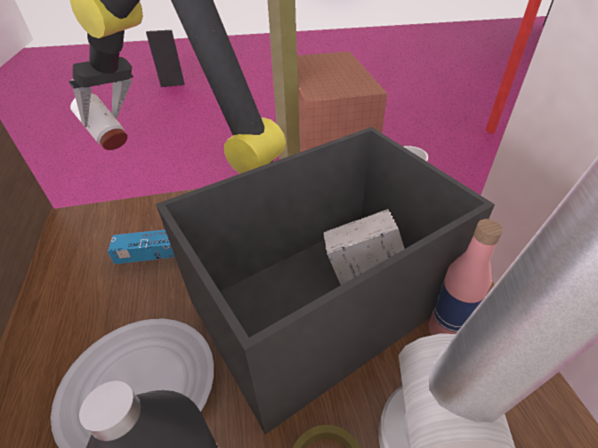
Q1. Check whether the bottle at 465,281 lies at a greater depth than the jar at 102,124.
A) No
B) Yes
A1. A

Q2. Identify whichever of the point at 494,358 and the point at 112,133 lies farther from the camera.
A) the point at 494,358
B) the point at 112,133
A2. B

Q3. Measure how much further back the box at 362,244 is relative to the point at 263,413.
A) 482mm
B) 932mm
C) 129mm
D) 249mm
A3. C

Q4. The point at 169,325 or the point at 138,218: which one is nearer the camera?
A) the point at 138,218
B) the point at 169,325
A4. B

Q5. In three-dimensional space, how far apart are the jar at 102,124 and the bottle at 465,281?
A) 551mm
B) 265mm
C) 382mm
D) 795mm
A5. D

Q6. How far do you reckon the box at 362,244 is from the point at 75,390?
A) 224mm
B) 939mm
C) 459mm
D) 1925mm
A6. C

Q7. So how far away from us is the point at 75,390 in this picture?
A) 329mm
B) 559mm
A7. B

